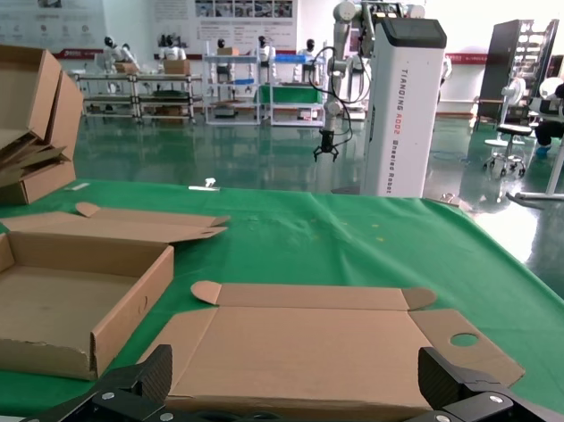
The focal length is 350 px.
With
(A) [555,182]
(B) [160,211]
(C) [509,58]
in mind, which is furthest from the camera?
(C) [509,58]

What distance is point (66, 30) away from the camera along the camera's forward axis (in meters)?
5.636

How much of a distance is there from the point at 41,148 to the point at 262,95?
5.062 metres

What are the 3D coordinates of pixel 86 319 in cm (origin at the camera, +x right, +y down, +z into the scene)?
(-22.8, 12.7, 40.6)

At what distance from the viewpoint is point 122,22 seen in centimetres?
566.0

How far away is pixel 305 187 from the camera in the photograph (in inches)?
122.65

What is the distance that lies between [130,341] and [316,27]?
619.9 cm

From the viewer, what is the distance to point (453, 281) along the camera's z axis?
19.45 inches

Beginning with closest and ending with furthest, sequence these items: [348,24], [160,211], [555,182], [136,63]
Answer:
1. [160,211]
2. [348,24]
3. [555,182]
4. [136,63]

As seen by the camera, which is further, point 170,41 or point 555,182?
point 170,41

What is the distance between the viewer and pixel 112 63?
546.6 centimetres

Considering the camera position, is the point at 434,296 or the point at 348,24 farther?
the point at 348,24

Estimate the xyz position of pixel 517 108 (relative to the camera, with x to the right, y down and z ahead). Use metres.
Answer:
(2.971, -1.301, 4.362)

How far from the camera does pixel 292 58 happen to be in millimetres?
5339

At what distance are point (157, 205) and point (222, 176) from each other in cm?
264.1

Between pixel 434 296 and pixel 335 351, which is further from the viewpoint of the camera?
pixel 434 296

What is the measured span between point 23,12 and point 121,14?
150.8 centimetres

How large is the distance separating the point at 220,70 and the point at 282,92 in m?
1.072

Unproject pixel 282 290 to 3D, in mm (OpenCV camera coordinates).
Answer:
(0, 105, 464)

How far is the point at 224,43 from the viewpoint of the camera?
228.94 inches

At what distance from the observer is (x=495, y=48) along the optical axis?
487.7cm

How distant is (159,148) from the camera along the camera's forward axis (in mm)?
4220

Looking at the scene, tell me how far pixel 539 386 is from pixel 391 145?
134.9 centimetres
